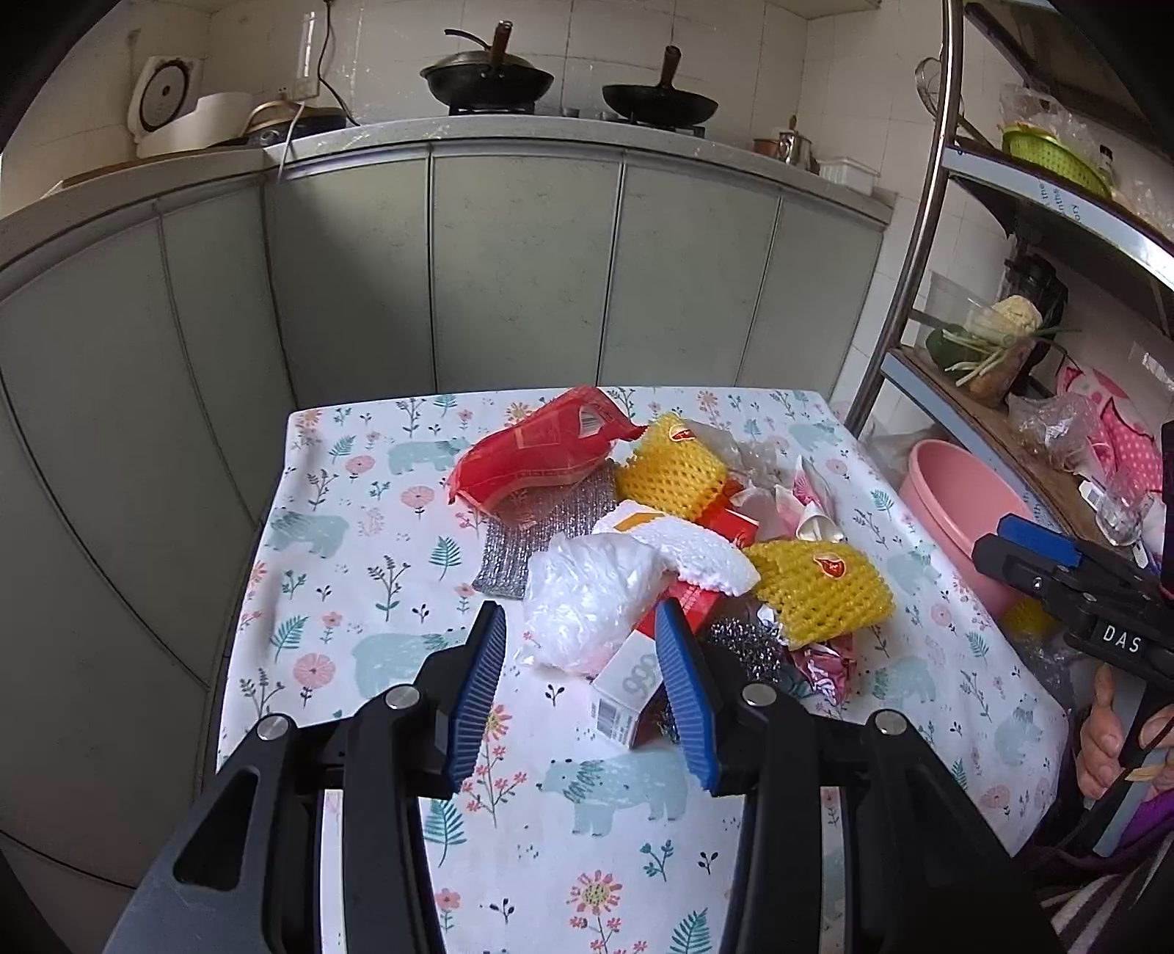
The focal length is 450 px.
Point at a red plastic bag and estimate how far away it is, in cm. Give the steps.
Position in the image: (552, 448)
Edges: (476, 507), (608, 398)
Apparent size = sqrt((608 - 476)^2 + (507 - 398)^2) = 171 px
Physical size ≈ 9.6 cm
Distance from the camera = focal length * physical size / apparent size = 450 * 9.6 / 171 = 25.3 cm
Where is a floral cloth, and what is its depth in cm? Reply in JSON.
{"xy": [572, 842], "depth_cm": 14.7}
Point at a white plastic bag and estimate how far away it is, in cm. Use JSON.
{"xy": [588, 588], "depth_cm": 19.1}
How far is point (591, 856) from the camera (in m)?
0.142
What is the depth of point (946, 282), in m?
0.460
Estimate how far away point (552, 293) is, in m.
0.928
